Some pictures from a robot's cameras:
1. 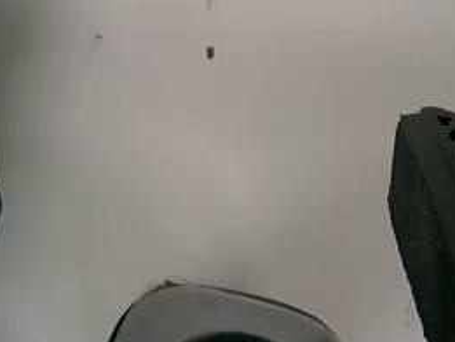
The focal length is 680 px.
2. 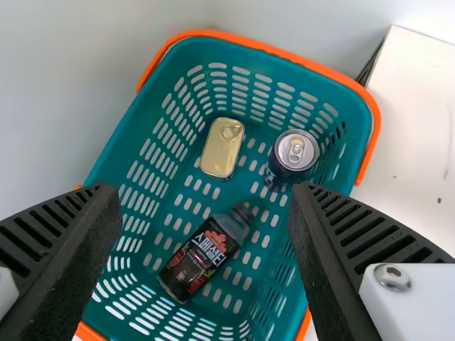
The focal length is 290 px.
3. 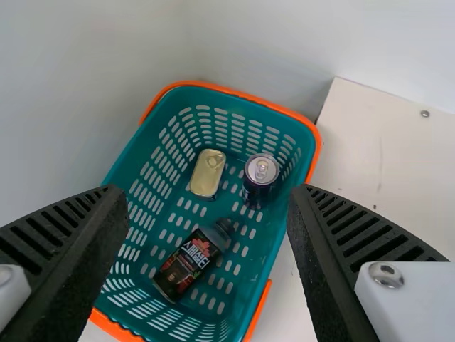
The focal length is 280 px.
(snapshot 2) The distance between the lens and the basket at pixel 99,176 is 0.314 m.
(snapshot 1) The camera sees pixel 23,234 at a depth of 0.313 m.
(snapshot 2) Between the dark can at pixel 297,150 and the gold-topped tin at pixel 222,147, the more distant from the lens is the gold-topped tin.
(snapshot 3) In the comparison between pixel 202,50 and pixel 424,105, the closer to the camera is pixel 424,105.
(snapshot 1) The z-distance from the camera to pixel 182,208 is 0.320 m.
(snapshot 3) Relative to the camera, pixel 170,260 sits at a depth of 0.478 m.
